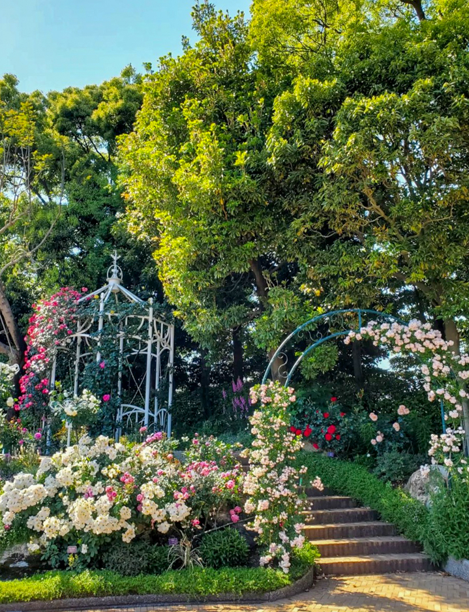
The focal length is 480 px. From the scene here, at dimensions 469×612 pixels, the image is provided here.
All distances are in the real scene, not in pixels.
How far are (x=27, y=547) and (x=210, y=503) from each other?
2.03 meters

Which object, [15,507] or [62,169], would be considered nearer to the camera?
[15,507]

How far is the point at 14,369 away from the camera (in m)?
7.77

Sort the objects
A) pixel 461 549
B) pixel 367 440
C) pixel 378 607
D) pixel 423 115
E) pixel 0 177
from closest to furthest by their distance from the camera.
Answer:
1. pixel 378 607
2. pixel 461 549
3. pixel 423 115
4. pixel 367 440
5. pixel 0 177

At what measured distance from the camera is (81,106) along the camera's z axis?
1546 centimetres

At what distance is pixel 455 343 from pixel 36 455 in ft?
23.7

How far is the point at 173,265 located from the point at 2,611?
20.4 ft

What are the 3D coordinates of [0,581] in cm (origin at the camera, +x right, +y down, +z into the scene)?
(-227, 267, 459)

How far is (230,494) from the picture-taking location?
5644 mm

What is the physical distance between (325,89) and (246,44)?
8.47ft

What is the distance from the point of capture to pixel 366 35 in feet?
26.1

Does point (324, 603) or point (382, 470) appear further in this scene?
point (382, 470)

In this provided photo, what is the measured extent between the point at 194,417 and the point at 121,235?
5189 millimetres

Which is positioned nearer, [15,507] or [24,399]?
[15,507]

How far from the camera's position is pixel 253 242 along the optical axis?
871cm

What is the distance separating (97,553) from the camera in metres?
4.90

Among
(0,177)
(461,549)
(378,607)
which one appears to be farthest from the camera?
(0,177)

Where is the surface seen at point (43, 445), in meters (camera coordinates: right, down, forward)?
(-3.51, 2.57, 8.72)

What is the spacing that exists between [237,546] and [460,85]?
677 centimetres

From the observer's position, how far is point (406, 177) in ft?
26.8

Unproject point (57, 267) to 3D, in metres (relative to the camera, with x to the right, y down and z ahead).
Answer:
(-4.81, -1.03, 12.94)

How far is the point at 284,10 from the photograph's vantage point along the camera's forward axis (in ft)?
28.2

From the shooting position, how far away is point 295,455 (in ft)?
18.2
